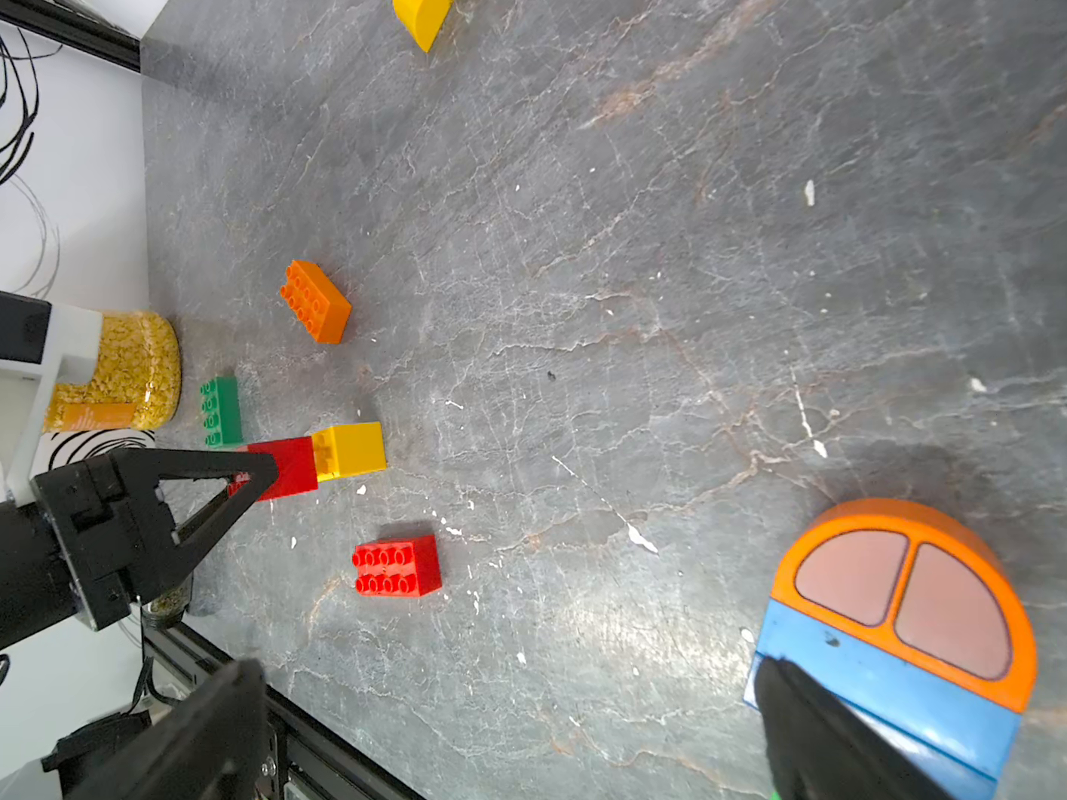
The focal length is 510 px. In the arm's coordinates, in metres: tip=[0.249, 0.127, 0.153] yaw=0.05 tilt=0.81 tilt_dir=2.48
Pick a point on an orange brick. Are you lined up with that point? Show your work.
Orange brick: pixel (317, 303)
Spot straight below the gripper: (735, 539)
Gap right in the image ≈ -0.279 m
Gap up in the image ≈ 0.121 m
Image right, in the arm's axes = (cos(yaw), sin(yaw)) = (cos(0.05), sin(0.05)) = (0.999, 0.050)
Image up, in the arm's axes = (-sin(yaw), cos(yaw)) = (-0.050, 0.999)
Move = gap right × image right + gap up × image up = -0.279 × (0.999, 0.050) + 0.121 × (-0.050, 0.999) = (-0.285, 0.107) m
Target = tip + move = (0.249, 0.127) + (-0.285, 0.107) = (-0.036, 0.234) m
Distance to move = √((-0.285)² + 0.107²) = 0.304 m
Lined up (within 0.02 m)? 0.304 ≥ 0.02, so no
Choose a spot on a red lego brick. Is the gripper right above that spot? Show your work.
Red lego brick: pixel (398, 567)
Spot straight below the gripper: (735, 539)
Gap right in the image ≈ -0.198 m
Gap up in the image ≈ -0.044 m
Image right, in the arm's axes = (cos(yaw), sin(yaw)) = (cos(0.05), sin(0.05)) = (0.999, 0.050)
Image up, in the arm's axes = (-sin(yaw), cos(yaw)) = (-0.050, 0.999)
Move = gap right × image right + gap up × image up = -0.198 × (0.999, 0.050) + (-0.044) × (-0.050, 0.999) = (-0.196, -0.054) m
Target = tip + move = (0.249, 0.127) + (-0.196, -0.054) = (0.053, 0.073) m
Distance to move = √((-0.196)² + (-0.054)²) = 0.203 m
Lined up (within 0.02 m)? 0.203 ≥ 0.02, so no
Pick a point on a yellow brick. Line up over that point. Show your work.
Yellow brick: pixel (348, 445)
Spot straight below the gripper: (735, 539)
Gap right in the image ≈ -0.237 m
Gap up in the image ≈ 0.027 m
Image right, in the arm's axes = (cos(yaw), sin(yaw)) = (cos(0.05), sin(0.05)) = (0.999, 0.050)
Image up, in the arm's axes = (-sin(yaw), cos(yaw)) = (-0.050, 0.999)
Move = gap right × image right + gap up × image up = -0.237 × (0.999, 0.050) + 0.027 × (-0.050, 0.999) = (-0.238, 0.015) m
Target = tip + move = (0.249, 0.127) + (-0.238, 0.015) = (0.011, 0.142) m
Distance to move = √((-0.238)² + 0.015²) = 0.238 m
Lined up to begin with (within 0.02 m)? 0.238 ≥ 0.02, so no
